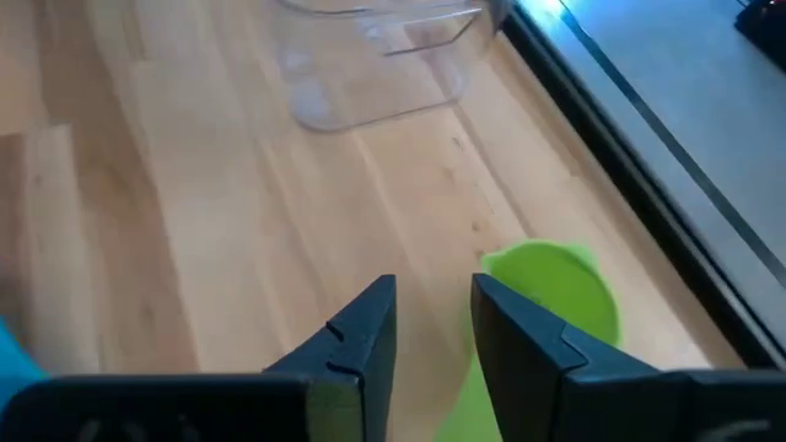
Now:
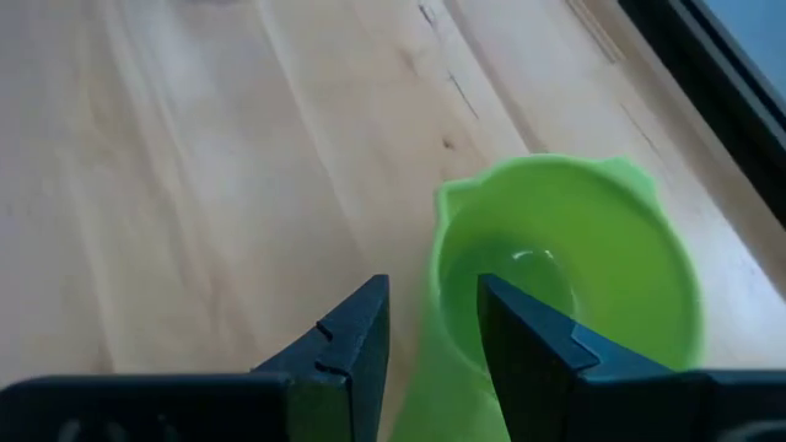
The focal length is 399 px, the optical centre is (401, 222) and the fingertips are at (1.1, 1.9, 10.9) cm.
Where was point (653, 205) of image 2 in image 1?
[599, 273]
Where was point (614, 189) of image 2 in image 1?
[577, 263]
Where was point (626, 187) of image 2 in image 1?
[583, 261]
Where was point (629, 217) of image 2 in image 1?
[588, 283]
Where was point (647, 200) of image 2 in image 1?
[595, 270]
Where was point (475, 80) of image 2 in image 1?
[490, 186]
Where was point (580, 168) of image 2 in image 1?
[558, 252]
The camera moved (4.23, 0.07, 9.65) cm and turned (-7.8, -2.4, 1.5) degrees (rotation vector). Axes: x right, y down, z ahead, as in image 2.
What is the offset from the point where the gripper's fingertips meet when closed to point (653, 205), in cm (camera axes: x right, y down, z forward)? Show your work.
In image 1: (599, 273)
Lens distortion: small
Without the rotation = (599, 273) rotated by (7.8, 2.4, -1.5) degrees = (619, 213)
Disparity in x = 619 - 653 = -34 px
Pixels from centre = 619 - 401 = 218 px
Depth = (focal length · move right - pixels from centre · move ahead) / disparity = (399 · 4.23 - 218 · 9.65) / (-34) = (1687.77 - 2103.7) / (-34) = -415.93 / (-34) = 12.2 cm
Right of the camera = (x - centre x) · depth / focal length = (653 - 401) · 12.2 / 399 = 7.7 cm
Down from the camera = (y - centre y) · depth / focal length = (205 - 222) · 12.2 / 399 = -0.5 cm
Offset = (right, down, depth) - fingertips = (7.7, -0.5, 12.2) - (1.1, 1.9, 10.9) = (6.6, -2.4, 1.3) cm
Is that point where the fingertips would close? no
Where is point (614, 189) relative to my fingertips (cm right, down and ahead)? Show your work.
In image 1: (577, 263)
Lens distortion: small
Without the rotation = (577, 263) rotated by (7.8, 2.4, -1.5) degrees = (597, 204)
Disparity in x = 597 - 614 = -17 px
Pixels from centre = 597 - 401 = 196 px
Depth = (focal length · move right - pixels from centre · move ahead) / disparity = (399 · 4.23 - 196 · 9.65) / (-17) = (1687.77 - 1891.4) / (-17) = -203.63 / (-17) = 12.0 cm
Right of the camera = (x - centre x) · depth / focal length = (614 - 401) · 12.0 / 399 = 6.4 cm
Down from the camera = (y - centre y) · depth / focal length = (189 - 222) · 12.0 / 399 = -1.0 cm
Offset = (right, down, depth) - fingertips = (6.4, -1.0, 12.0) - (1.1, 1.9, 10.9) = (5.3, -2.9, 1.1) cm
Is that point where the fingertips would close? no
